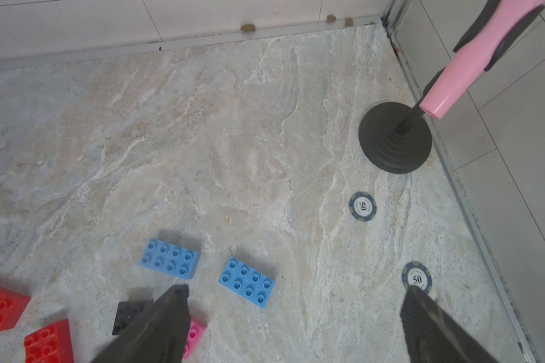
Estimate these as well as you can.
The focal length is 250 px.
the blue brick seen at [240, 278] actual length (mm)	63
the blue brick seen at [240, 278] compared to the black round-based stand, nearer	blue brick
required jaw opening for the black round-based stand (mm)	112
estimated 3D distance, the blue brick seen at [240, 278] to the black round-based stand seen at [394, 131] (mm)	295
